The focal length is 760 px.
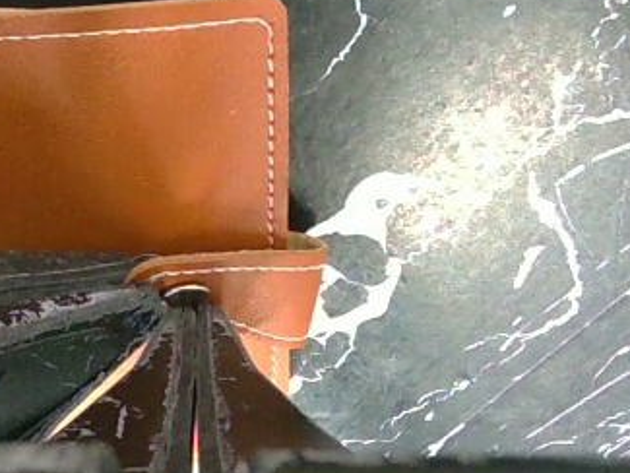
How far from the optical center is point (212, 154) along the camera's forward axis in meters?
0.131

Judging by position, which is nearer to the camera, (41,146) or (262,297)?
(41,146)

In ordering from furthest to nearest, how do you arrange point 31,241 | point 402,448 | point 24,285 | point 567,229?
point 402,448 → point 567,229 → point 31,241 → point 24,285

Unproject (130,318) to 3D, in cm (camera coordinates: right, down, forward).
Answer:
(-3.2, 1.4, 12.9)

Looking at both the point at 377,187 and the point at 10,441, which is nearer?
the point at 10,441

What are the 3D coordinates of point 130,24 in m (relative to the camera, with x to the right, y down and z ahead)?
(-0.029, -0.033, 0.116)

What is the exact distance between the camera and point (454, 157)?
0.148 meters

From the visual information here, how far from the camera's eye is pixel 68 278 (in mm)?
120

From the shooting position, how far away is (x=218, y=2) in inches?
4.67

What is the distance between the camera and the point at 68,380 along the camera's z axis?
0.125 meters

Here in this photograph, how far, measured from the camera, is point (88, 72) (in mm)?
119

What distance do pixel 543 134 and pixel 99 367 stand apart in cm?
9.2

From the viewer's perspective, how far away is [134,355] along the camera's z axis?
0.453ft

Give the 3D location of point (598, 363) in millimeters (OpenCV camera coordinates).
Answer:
(62, 28, 181)

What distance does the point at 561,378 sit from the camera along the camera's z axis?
0.600 ft

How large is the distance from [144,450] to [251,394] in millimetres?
22

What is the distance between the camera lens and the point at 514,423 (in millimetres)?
190

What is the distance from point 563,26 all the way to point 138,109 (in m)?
0.074

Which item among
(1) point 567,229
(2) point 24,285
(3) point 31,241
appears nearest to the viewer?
(2) point 24,285

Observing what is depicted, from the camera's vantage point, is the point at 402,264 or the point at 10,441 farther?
the point at 402,264

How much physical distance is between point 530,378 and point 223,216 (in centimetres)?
8.7

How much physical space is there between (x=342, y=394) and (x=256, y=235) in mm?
57
